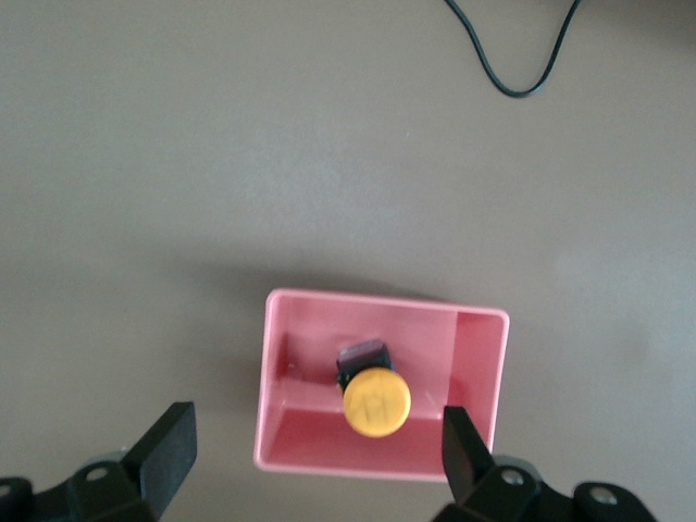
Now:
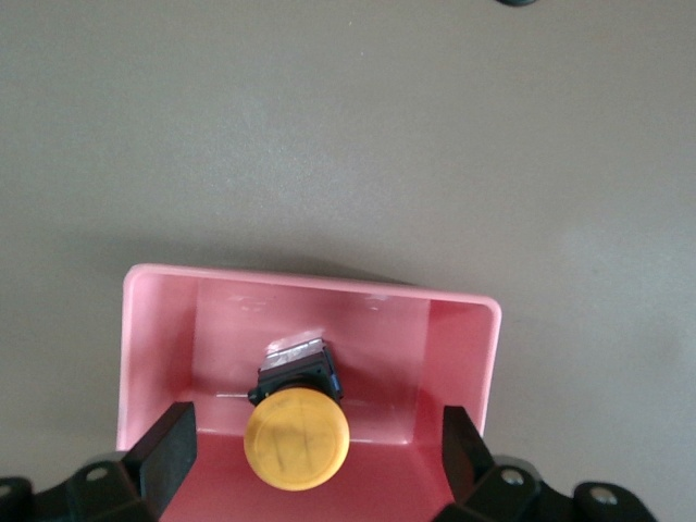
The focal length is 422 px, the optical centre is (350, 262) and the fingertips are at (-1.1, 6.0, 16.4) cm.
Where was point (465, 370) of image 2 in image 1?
[484, 363]
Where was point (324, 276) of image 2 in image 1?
[383, 295]
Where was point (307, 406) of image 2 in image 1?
[384, 380]
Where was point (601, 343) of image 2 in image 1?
[586, 342]
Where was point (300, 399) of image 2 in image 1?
[380, 375]
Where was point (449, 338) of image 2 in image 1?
[472, 340]
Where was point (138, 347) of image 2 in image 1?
[272, 344]
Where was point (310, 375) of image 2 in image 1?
[378, 363]
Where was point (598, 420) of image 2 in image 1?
[585, 401]
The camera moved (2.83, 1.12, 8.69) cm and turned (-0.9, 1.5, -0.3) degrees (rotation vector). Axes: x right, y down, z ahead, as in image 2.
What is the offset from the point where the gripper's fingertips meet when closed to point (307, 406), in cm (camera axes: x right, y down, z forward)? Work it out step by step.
Same point in image 1: (384, 380)
Lens distortion: small
With the camera's turn undone = (384, 380) rotated by (0.9, -1.5, 0.3) degrees = (372, 373)
Shift in x = 372 − 307 = 65 px
Pixels from centre = 372 − 350 = 22 px
Depth = (focal length × move right − pixels from centre × move ahead) ÷ shift = (422 × 2.83 − 22 × 8.69) ÷ 65 = (1194.26 − 191.18) ÷ 65 = 1003.08 ÷ 65 = 15.4 cm
Right of the camera = (x − centre x) × depth ÷ focal length = (307 − 350) × 15.4 ÷ 422 = -1.6 cm
Down from the camera = (y − centre y) × depth ÷ focal length = (406 − 262) × 15.4 ÷ 422 = 5.3 cm
From the fingertips = (right, down, depth) − fingertips = (-1.6, 5.3, 15.4) − (-1.1, 6.0, 16.4) = (-0.5, -0.7, -1.0) cm
Between the fingers? yes
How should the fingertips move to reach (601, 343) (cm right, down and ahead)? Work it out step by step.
Same point in image 1: (586, 342)
Lens distortion: small
With the camera's turn undone = (586, 342) rotated by (0.9, -1.5, 0.3) degrees = (571, 335)
Shift in x = 571 − 601 = -30 px
Pixels from centre = 571 − 350 = 221 px
Depth = (focal length × move right − pixels from centre × move ahead) ÷ shift = (422 × 2.83 − 221 × 8.69) ÷ (-30) = (1194.26 − 1920.49) ÷ (-30) = -726.23 ÷ (-30) = 24.2 cm
Right of the camera ≈ 14.5 cm
Down from the camera ≈ 4.7 cm
From the fingertips = (right, down, depth) − fingertips = (14.5, 4.7, 24.2) − (-1.1, 6.0, 16.4) = (15.6, -1.3, 7.8) cm
Between the fingers? no
